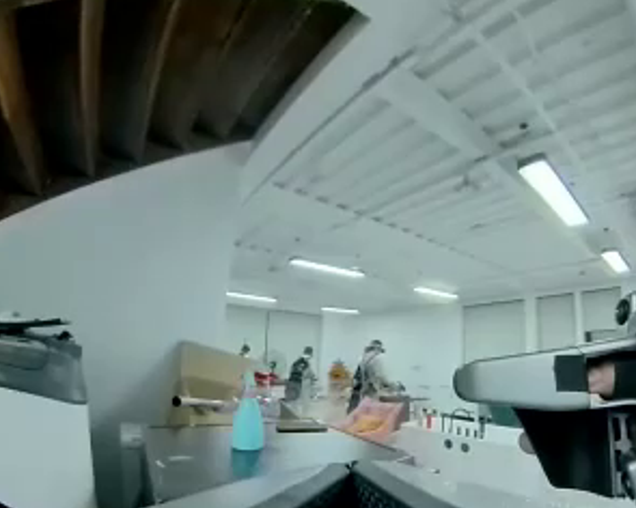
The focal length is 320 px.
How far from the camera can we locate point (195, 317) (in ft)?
6.560

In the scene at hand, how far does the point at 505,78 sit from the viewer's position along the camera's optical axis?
1.689 meters

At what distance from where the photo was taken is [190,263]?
6.720 ft

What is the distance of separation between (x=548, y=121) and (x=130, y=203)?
2526 mm

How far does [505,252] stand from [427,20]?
3.950 metres

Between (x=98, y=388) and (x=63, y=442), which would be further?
(x=98, y=388)

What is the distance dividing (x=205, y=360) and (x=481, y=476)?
282.7 centimetres

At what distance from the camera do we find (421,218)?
3.661 m

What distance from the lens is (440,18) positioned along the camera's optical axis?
1175 mm

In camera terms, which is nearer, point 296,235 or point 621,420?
point 621,420

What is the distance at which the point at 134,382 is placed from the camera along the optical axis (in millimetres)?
1666

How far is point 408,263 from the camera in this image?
500.3cm

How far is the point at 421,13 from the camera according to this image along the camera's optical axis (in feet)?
3.828

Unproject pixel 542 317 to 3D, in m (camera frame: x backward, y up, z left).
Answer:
(-4.765, -1.033, -3.877)

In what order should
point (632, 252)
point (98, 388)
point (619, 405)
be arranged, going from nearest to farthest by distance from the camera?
point (619, 405)
point (98, 388)
point (632, 252)

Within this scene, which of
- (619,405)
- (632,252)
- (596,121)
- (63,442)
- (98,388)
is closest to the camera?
(619,405)

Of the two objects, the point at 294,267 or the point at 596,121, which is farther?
the point at 294,267

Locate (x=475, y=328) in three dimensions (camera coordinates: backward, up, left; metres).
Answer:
(-5.371, -1.325, -2.868)

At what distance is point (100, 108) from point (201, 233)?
3.219ft

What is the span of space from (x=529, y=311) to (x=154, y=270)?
5.504 m

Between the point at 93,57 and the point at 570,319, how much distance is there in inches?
250.03

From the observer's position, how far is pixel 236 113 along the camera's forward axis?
191.2cm

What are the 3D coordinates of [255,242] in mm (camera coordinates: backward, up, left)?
(-4783, 182, 922)
